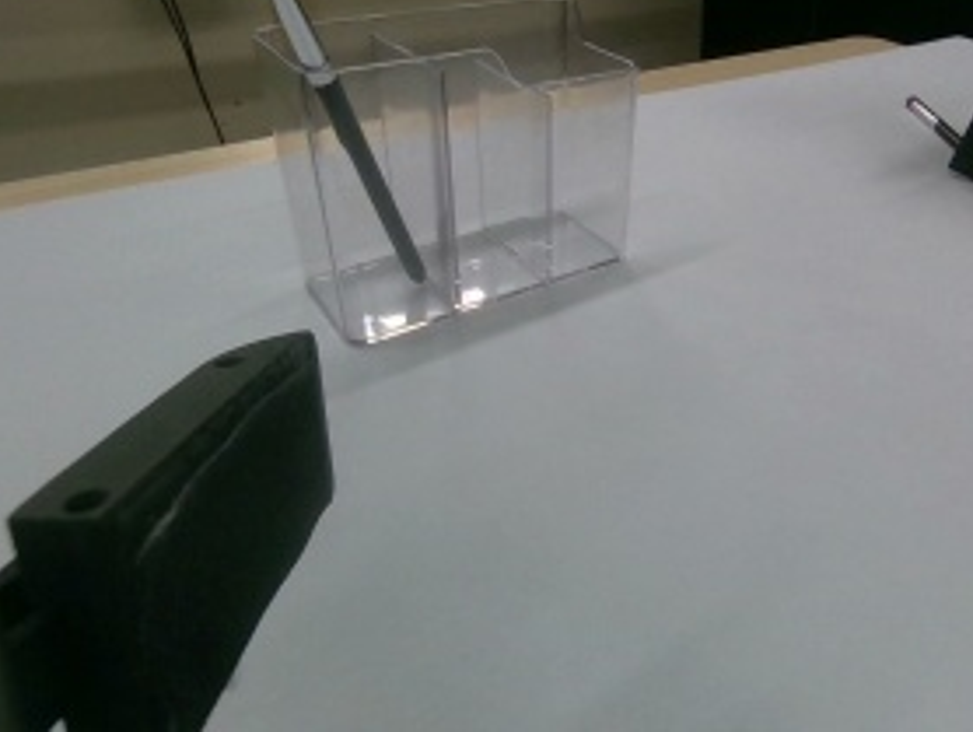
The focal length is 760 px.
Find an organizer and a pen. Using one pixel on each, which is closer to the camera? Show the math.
Organizer: pixel (491, 99), depth: about 25.9 cm
Pen: pixel (285, 5), depth: about 20.8 cm
Depths: 20.8 < 25.9
Closer: pen
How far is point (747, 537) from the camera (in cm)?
21.4
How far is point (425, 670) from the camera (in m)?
0.178
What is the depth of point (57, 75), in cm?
120.2
